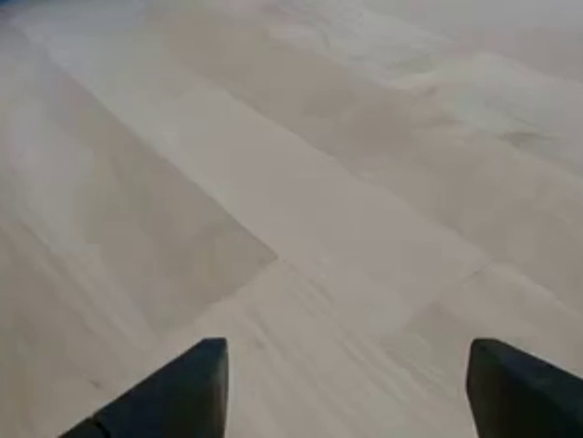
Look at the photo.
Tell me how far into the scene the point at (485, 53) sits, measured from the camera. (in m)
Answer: The range from the camera to the point at (485, 53) is 0.284 meters.
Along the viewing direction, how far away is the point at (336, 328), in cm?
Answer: The distance from the camera to the point at (336, 328) is 18.4 centimeters.
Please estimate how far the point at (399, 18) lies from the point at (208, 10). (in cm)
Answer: The distance separating the point at (399, 18) and the point at (208, 10) is roughly 12.6 centimeters.
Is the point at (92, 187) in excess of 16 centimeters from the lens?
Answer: yes
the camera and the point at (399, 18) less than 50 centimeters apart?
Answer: yes
